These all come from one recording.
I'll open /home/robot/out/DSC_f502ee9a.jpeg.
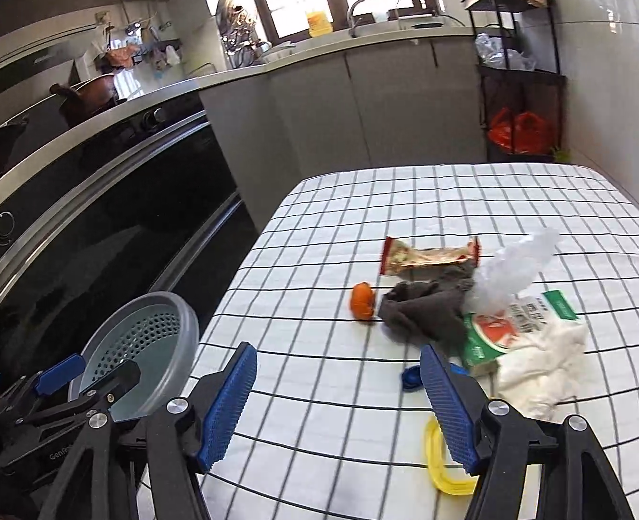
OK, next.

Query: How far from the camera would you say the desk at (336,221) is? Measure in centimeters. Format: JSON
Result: {"value_cm": 46.5}
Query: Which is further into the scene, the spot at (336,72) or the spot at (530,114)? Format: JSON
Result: {"value": "spot at (336,72)"}
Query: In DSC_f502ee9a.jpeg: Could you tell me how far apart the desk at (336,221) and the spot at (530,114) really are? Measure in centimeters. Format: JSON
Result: {"value_cm": 72.9}
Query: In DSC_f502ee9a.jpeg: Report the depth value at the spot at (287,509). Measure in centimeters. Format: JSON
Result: {"value_cm": 15.9}
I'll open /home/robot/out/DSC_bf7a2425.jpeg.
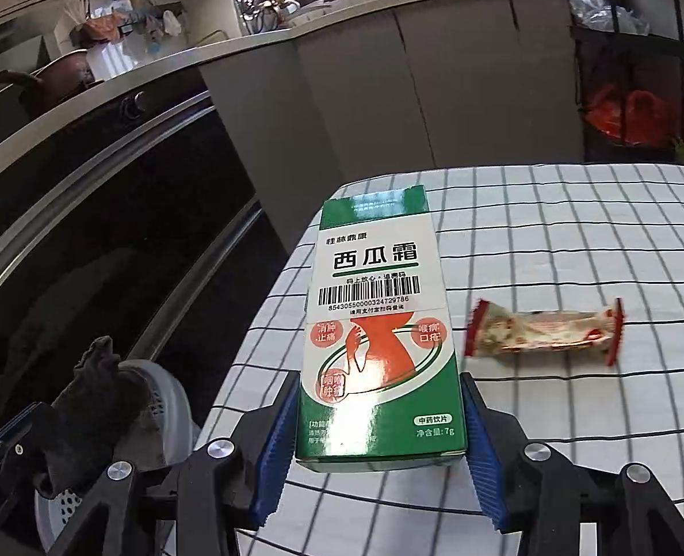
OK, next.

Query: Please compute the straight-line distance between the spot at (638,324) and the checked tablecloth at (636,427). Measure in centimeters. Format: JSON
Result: {"value_cm": 8.8}
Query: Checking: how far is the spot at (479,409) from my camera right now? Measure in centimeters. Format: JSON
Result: {"value_cm": 8.9}
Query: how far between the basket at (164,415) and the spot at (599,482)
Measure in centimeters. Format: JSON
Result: {"value_cm": 31.4}
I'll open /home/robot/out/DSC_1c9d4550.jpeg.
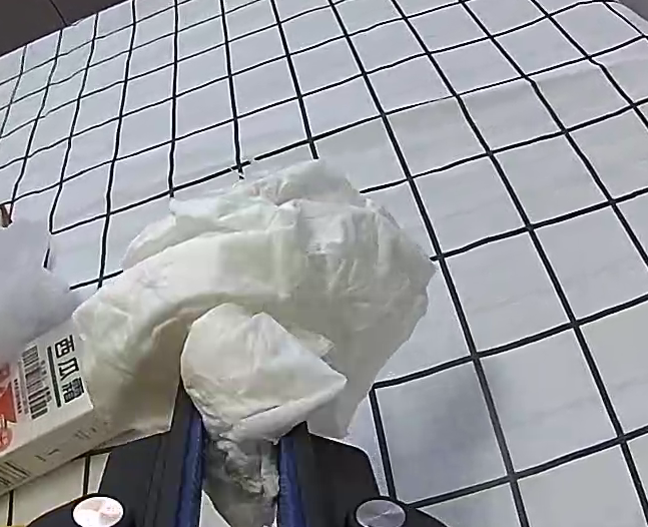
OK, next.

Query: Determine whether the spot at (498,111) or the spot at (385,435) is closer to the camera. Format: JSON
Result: {"value": "spot at (385,435)"}
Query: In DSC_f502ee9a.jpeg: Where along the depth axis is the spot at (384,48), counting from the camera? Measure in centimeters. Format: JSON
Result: {"value_cm": 91.2}
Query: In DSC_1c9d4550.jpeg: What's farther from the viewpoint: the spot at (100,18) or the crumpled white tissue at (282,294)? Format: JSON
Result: {"value": "spot at (100,18)"}
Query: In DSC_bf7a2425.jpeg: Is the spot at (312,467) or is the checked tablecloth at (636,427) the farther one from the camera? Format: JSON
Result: {"value": "checked tablecloth at (636,427)"}
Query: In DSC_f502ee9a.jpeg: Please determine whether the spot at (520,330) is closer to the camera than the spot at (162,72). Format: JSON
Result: {"value": true}
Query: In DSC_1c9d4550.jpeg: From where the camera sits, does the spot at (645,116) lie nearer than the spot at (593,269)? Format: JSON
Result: {"value": false}
